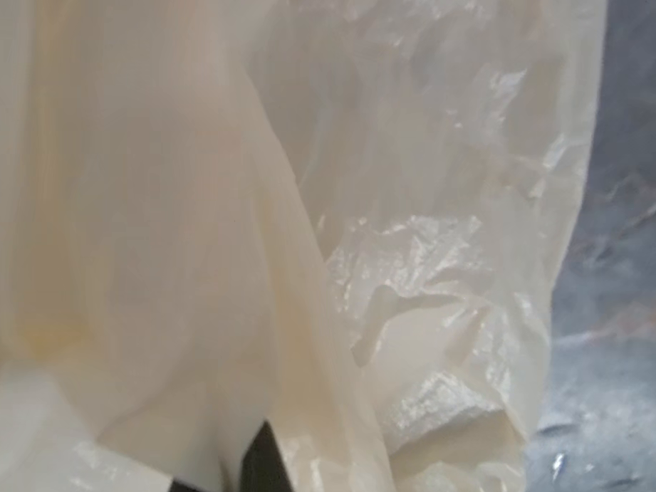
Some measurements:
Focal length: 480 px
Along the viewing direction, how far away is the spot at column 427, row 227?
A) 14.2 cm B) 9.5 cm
A
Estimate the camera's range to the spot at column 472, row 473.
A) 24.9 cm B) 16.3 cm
B
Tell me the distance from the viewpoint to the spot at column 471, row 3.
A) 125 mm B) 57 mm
A
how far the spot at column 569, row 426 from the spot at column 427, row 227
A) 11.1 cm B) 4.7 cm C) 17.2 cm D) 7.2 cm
D
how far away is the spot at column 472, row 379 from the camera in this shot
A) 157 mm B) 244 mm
A
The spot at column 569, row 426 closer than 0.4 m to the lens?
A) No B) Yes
B
